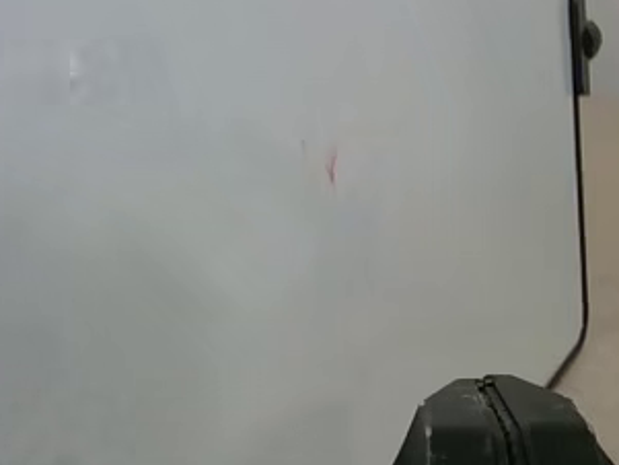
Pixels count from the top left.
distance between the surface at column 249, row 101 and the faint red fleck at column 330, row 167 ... 27 mm
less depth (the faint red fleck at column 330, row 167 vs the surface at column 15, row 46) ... the surface at column 15, row 46
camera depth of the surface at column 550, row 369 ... 293 mm
